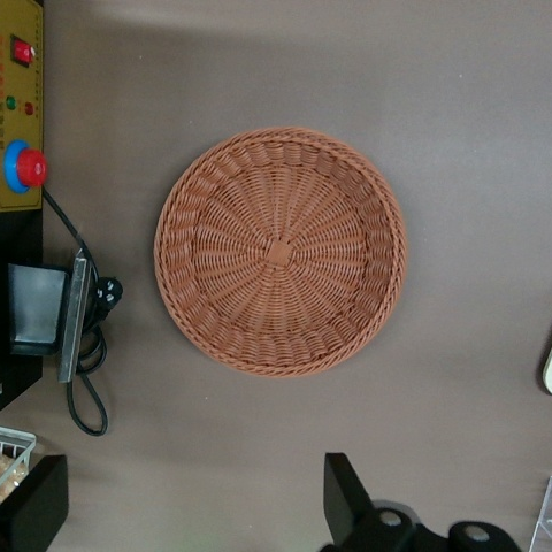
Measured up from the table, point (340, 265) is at 1.8 centimetres.
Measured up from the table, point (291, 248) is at 1.9 centimetres.
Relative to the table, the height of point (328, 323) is 1.6 centimetres.
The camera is 56.6 centimetres above the table.
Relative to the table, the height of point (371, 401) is 0.0 centimetres.
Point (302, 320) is 1.8 centimetres above the table.
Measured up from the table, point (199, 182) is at 4.0 centimetres.
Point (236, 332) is 2.3 centimetres above the table.
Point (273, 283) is 1.8 centimetres above the table.
